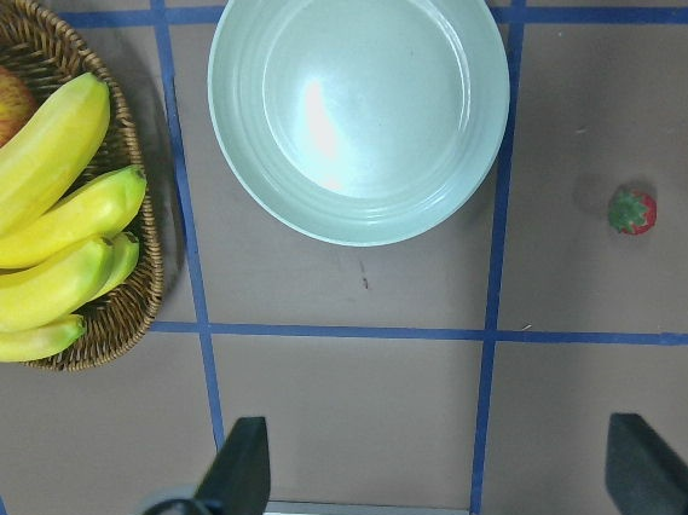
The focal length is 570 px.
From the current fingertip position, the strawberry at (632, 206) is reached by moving fifteen centimetres right, five centimetres up and twenty-five centimetres forward.
